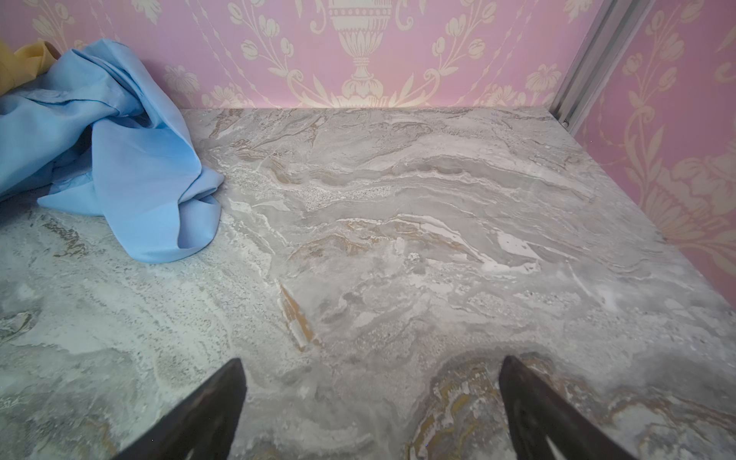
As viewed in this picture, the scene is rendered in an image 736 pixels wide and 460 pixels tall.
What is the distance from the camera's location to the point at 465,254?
21.8cm

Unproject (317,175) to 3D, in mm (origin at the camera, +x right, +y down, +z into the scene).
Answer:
(-57, -50, 286)

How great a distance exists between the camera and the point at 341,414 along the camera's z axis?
14.7cm

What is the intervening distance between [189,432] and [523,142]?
384mm

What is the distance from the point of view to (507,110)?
37.9 centimetres

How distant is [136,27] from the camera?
0.347 metres

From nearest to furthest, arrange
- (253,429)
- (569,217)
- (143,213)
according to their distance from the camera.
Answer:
(253,429)
(143,213)
(569,217)

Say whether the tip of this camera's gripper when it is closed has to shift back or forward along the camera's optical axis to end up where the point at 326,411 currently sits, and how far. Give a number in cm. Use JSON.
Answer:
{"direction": "forward", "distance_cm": 5.4}

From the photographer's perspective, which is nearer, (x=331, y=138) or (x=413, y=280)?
(x=413, y=280)

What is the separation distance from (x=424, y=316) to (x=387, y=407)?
0.059 m

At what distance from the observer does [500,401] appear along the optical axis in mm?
151

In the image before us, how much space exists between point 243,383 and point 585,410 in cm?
18.4

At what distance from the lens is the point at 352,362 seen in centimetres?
16.5

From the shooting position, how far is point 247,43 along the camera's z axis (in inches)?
14.13

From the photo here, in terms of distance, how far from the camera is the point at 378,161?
302 millimetres

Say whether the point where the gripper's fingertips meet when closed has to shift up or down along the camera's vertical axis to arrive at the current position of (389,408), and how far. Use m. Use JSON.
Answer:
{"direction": "down", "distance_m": 0.049}

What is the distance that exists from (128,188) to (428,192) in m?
0.280

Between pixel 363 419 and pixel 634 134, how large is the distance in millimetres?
434

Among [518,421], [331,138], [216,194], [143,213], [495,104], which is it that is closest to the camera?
[518,421]

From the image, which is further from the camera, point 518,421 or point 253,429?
point 253,429

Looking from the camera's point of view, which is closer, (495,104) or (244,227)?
(244,227)

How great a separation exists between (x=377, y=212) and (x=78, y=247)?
0.864 feet

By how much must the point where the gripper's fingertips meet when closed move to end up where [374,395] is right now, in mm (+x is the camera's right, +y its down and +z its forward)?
(4, 45, 59)

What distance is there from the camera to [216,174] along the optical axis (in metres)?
0.269

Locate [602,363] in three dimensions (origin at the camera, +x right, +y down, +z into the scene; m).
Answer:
(0.148, 0.083, 0.164)

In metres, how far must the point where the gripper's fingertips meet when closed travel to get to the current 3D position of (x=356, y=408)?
0.074

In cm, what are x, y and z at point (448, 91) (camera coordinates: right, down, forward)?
(12.4, -19.6, 40.7)
